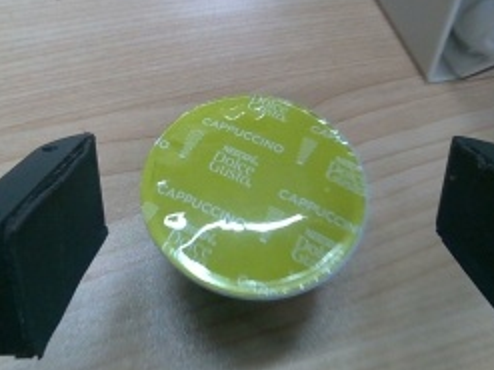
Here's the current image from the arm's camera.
(1) narrower than 2 centimetres, the green lid?
Solution: no
